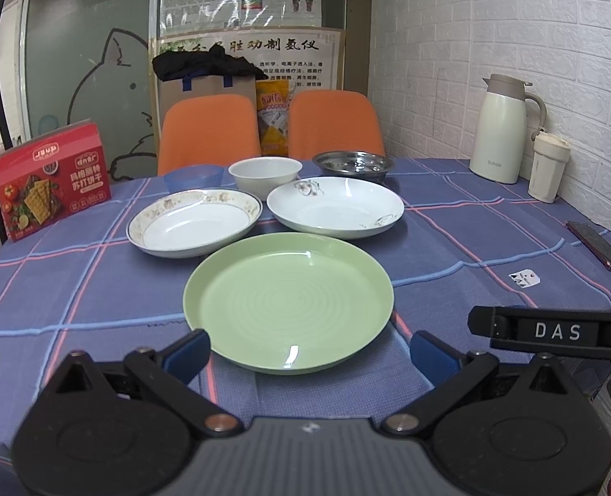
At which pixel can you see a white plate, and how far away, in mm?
[336,206], 434 mm

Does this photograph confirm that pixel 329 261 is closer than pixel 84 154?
Yes

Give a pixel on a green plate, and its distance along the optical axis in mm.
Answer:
[288, 301], 267 mm

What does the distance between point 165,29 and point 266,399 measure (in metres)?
1.559

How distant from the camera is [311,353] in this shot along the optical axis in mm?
215

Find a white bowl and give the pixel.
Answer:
(265,176)

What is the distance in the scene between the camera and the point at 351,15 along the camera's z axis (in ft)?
3.898

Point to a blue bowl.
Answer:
[193, 177]

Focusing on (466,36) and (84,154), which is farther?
(466,36)

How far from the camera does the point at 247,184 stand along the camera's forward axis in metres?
0.429

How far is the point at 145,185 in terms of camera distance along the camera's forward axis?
547 millimetres

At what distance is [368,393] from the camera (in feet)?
0.607

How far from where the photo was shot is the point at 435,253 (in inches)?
13.14

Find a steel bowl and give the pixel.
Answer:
(354,165)

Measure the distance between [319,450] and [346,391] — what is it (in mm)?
150

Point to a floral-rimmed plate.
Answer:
(194, 227)

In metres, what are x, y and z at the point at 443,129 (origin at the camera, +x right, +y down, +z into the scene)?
(0.465, -0.406, 0.919)

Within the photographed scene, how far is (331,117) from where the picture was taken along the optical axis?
1047 millimetres

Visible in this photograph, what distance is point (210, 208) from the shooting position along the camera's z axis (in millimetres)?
416

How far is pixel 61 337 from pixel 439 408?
0.299 m

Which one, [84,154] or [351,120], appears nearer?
[84,154]

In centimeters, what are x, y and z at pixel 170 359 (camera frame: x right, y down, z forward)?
(-4.7, 3.8, 9.4)

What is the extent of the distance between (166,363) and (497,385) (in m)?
0.107
